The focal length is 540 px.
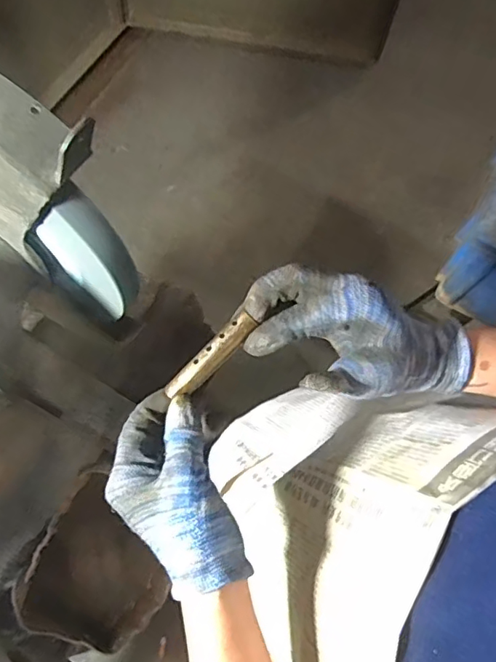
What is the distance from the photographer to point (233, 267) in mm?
1568

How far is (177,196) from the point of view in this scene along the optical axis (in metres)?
1.581

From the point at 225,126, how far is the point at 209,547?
159.0cm

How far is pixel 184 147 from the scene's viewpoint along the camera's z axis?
165.1 centimetres

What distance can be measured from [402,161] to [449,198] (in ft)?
1.788

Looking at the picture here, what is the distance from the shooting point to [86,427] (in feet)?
1.933

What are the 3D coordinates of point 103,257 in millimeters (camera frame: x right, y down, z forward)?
(-108, -54, 402)

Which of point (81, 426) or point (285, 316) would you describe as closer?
point (285, 316)

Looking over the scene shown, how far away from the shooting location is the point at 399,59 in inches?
77.83

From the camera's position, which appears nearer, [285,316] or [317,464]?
[285,316]

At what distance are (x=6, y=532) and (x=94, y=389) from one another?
0.585ft

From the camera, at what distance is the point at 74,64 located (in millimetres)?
1686

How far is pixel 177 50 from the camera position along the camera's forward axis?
5.806 ft

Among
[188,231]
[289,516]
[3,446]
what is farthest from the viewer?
[188,231]

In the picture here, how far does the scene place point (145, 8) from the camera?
1.798 metres

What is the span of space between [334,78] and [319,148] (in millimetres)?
485

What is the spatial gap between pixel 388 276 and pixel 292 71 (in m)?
0.765

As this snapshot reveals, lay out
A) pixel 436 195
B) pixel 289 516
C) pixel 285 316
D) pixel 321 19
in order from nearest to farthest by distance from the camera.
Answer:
pixel 285 316
pixel 289 516
pixel 436 195
pixel 321 19

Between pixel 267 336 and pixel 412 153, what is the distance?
2089 millimetres

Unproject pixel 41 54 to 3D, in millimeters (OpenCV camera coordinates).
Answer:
(-605, -799, 1621)

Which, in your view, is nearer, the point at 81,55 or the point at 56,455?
the point at 56,455

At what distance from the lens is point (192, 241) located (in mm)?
1552

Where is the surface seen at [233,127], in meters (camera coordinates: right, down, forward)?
(-0.046, -0.618, 1.712)
